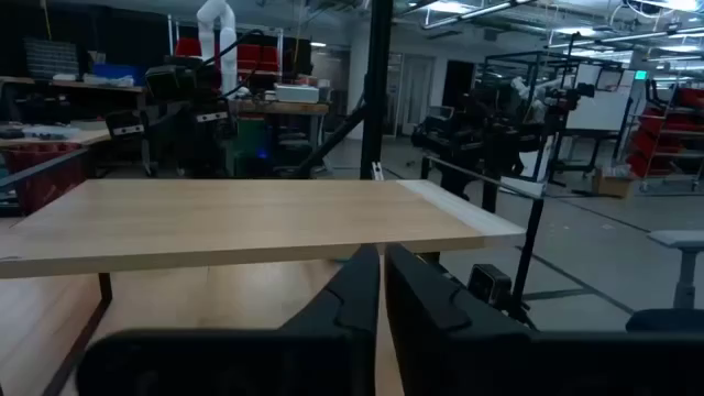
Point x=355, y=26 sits 14 feet from the camera.
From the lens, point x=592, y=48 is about 13 feet away.
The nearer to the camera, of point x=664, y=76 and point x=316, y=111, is point x=316, y=111.
